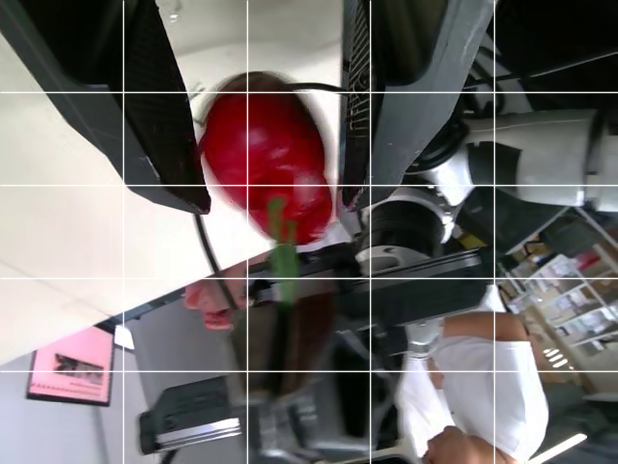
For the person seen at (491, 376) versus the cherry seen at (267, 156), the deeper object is the person.
